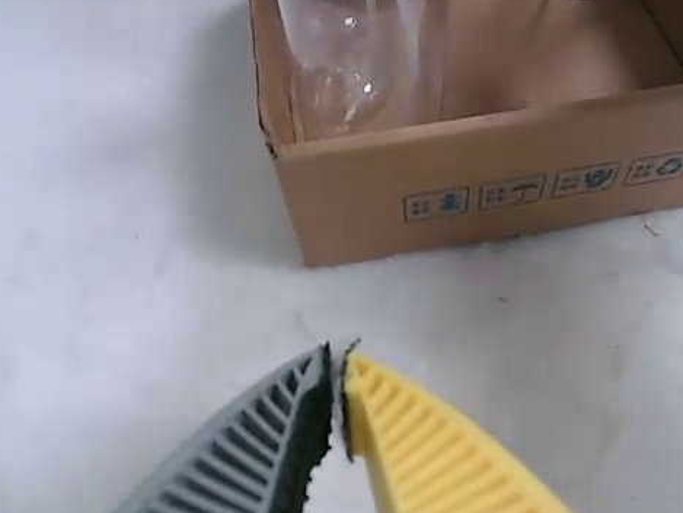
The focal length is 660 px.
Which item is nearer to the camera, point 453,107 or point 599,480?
point 599,480

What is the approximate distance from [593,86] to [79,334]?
0.656 feet

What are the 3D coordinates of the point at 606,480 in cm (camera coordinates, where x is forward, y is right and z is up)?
(16.0, 6.6, -5.6)

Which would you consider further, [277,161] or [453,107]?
[453,107]

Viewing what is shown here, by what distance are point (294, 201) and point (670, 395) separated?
114 millimetres

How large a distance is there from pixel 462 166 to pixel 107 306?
12.2cm

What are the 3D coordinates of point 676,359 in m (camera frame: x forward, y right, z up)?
(0.177, 0.093, -0.028)

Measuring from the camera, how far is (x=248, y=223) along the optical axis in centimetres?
23.0

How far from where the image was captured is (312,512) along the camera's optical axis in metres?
0.17

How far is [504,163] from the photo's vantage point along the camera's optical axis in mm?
183

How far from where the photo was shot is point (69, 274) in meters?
0.23

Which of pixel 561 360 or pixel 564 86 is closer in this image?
pixel 561 360

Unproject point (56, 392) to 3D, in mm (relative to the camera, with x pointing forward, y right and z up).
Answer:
(201, -84, -40)

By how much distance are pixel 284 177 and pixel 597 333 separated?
0.10 m

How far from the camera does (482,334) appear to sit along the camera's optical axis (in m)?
0.19

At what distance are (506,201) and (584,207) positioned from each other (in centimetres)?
2.8

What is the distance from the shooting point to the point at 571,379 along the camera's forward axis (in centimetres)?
17.7

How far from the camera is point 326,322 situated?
7.85 inches

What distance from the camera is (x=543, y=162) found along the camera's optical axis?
184 millimetres

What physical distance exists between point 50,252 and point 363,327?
115 millimetres

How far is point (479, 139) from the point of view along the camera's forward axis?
0.570 ft
